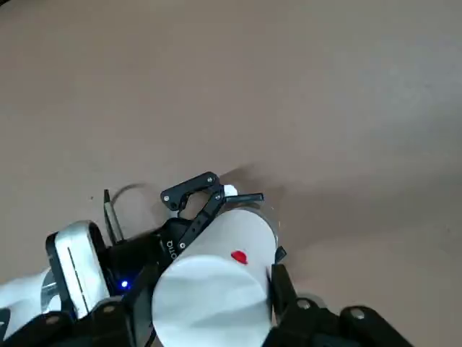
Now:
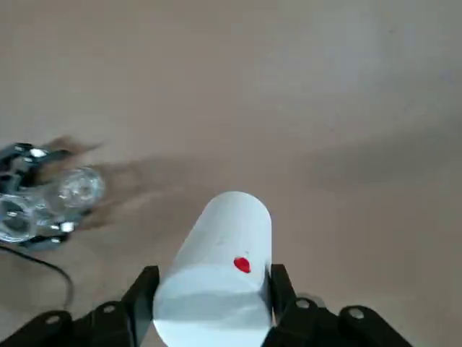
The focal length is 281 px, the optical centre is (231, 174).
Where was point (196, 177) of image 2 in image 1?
[420, 201]
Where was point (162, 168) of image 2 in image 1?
[364, 192]
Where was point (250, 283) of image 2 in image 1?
moved
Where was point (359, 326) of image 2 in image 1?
on the gripper
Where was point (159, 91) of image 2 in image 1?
[355, 87]
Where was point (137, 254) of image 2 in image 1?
hidden
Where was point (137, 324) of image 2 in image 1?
on the gripper
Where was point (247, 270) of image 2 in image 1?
moved
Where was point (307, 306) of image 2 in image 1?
on the gripper
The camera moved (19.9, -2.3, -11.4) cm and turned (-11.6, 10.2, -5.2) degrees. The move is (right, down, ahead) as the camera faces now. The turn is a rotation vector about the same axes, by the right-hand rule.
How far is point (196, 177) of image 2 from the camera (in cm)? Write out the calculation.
In image 1: (420, 201)
Lens distortion: small
Corrected for the turn = (420, 201) rotated by (11.6, -10.2, 5.2) degrees = (354, 157)
Disparity in x = 354 - 196 = 158 px
Pixels from centre = 354 - 231 = 123 px
Depth = (focal length * move right - pixels from centre * move ahead) / disparity = (281 * 19.9 - 123 * (-11.4)) / 158 = (5591.9 - (-1402.2)) / 158 = 6994.1 / 158 = 44.3 cm
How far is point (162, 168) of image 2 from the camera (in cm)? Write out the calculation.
In image 1: (364, 192)
Lens distortion: small
Corrected for the turn = (364, 192) rotated by (11.6, -10.2, 5.2) degrees = (308, 145)
Disparity in x = 308 - 162 = 146 px
Pixels from centre = 308 - 231 = 77 px
Depth = (focal length * move right - pixels from centre * move ahead) / disparity = (281 * 19.9 - 77 * (-11.4)) / 146 = (5591.9 - (-877.8)) / 146 = 6469.7 / 146 = 44.3 cm
